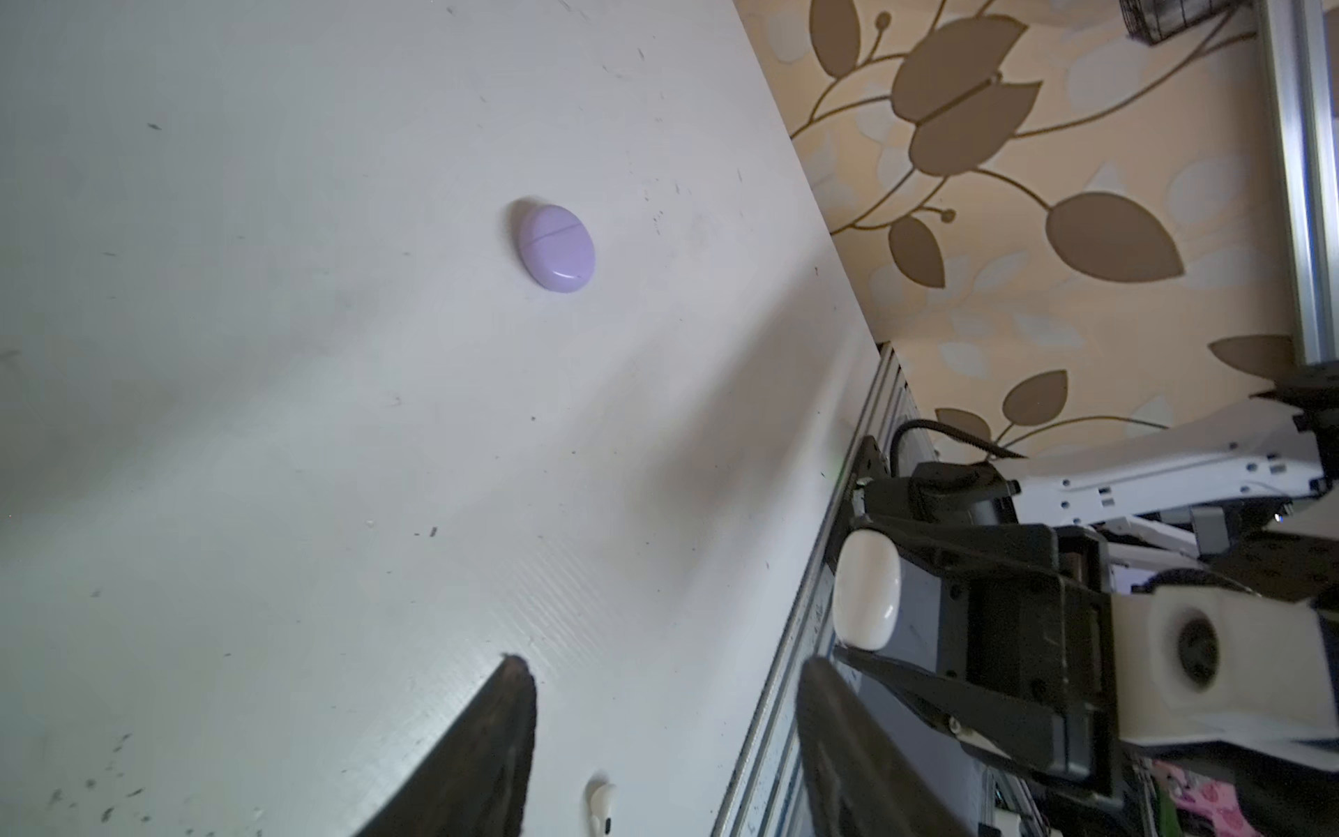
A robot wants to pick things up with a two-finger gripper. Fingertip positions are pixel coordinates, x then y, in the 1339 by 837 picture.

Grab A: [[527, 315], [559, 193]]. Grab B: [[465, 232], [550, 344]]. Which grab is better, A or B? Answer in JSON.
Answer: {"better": "A", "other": "misses"}

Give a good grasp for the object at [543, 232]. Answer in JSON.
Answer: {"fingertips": [[513, 202], [587, 306]]}

